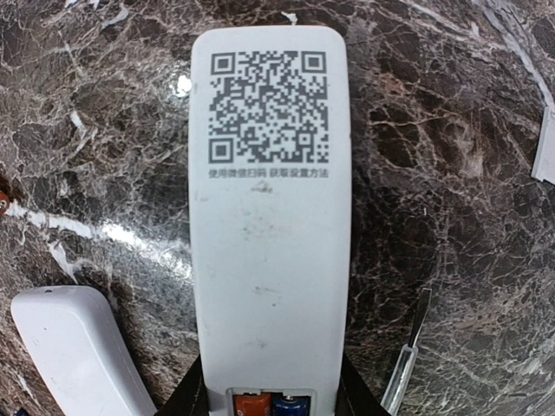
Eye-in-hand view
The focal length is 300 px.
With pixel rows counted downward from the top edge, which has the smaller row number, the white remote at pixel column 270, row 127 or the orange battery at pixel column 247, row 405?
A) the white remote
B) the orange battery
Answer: A)
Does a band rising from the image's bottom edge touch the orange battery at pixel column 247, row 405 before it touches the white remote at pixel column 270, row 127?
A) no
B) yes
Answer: B)
